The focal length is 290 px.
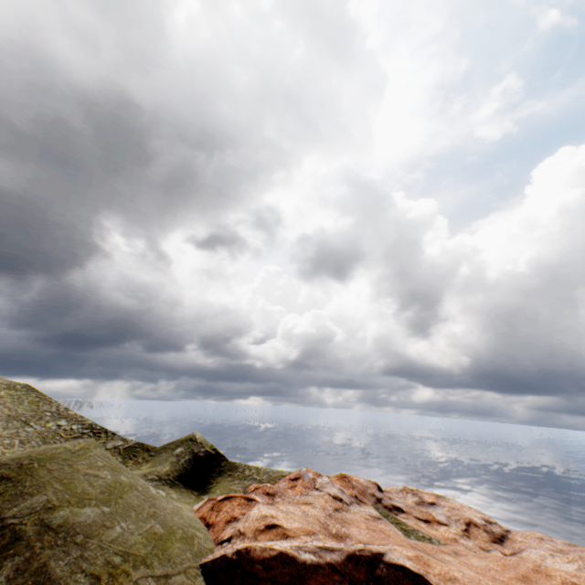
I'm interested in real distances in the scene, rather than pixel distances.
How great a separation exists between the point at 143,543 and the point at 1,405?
1474 inches

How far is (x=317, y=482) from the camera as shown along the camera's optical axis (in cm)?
2703

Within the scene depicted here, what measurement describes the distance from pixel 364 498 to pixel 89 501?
85.2 ft

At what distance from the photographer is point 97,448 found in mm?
17656

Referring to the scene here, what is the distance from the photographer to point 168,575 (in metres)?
13.2

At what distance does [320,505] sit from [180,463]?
1747cm

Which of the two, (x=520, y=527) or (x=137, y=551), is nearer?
(x=137, y=551)

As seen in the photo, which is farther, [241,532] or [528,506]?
[528,506]

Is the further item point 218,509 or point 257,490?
point 257,490

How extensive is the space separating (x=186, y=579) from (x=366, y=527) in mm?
14655

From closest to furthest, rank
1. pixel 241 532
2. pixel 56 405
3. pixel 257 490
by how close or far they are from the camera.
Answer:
pixel 241 532
pixel 257 490
pixel 56 405

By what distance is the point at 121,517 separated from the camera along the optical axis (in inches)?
558

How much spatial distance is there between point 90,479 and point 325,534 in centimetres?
1517

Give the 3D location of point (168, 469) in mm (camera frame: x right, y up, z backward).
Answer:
(-13252, -18925, -31297)

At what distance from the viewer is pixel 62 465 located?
49.7 feet

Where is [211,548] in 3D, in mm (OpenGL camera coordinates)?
(-4576, -14504, -16547)

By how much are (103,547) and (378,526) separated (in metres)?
20.5

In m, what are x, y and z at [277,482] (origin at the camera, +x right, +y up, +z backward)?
(-1.52, -19.06, -29.39)

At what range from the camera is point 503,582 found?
22172 mm

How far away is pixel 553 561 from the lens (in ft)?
91.8

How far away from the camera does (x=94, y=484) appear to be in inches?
596

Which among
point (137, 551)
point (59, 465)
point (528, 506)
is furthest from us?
point (528, 506)

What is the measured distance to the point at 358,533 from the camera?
21.4 m
